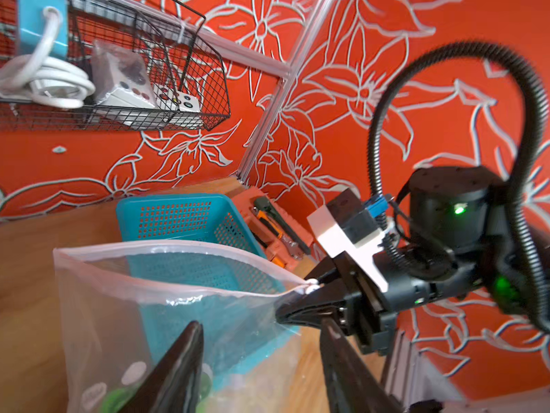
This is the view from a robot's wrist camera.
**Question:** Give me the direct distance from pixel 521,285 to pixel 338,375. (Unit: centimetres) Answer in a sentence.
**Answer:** The actual distance between pixel 521,285 and pixel 338,375 is close to 23.4 centimeters.

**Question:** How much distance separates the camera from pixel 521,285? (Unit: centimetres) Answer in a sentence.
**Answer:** The scene depth at pixel 521,285 is 21.4 centimeters.

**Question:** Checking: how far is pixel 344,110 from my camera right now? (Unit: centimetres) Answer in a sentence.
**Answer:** The scene depth at pixel 344,110 is 68.8 centimeters.

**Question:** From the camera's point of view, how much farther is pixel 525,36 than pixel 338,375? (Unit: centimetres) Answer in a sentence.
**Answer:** The extra depth of pixel 525,36 over pixel 338,375 is 39.6 centimeters.

